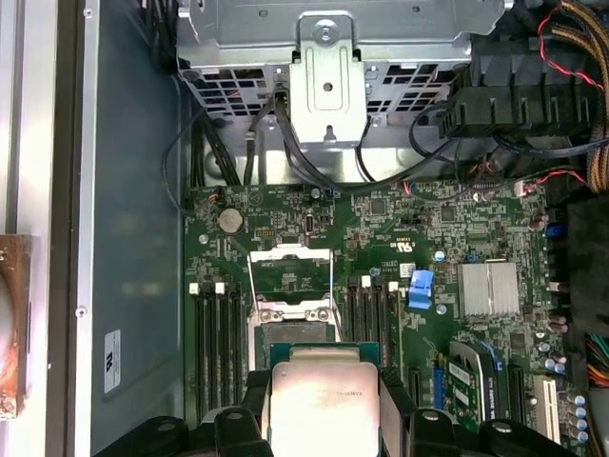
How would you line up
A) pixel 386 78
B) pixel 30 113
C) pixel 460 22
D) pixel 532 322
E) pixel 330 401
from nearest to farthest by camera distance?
pixel 330 401 < pixel 460 22 < pixel 386 78 < pixel 532 322 < pixel 30 113

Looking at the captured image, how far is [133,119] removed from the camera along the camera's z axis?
224 mm

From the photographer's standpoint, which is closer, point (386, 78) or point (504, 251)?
point (386, 78)

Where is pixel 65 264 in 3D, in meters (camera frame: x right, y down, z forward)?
(-0.104, 0.014, 0.163)

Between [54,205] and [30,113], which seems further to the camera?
[30,113]

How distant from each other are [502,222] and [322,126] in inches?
7.15

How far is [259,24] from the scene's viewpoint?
243 mm

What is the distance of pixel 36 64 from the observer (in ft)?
1.149

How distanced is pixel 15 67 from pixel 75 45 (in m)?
0.252

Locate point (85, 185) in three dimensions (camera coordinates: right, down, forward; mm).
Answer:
(-97, -21, 167)

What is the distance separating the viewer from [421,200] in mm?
316

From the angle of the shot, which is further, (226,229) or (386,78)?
(226,229)

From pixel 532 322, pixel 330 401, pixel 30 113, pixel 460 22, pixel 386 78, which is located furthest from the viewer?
pixel 30 113

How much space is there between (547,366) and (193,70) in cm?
34.6

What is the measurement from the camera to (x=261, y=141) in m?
0.337

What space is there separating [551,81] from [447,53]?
0.072 m

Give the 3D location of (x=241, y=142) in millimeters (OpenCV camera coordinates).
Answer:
(-55, -81, 338)

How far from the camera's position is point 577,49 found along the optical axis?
242mm

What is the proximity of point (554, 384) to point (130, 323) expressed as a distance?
12.28 inches

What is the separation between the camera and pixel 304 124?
0.238 meters

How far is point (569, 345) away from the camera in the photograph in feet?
0.971

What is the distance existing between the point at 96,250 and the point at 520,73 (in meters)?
0.271

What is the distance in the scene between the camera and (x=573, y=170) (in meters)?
0.277
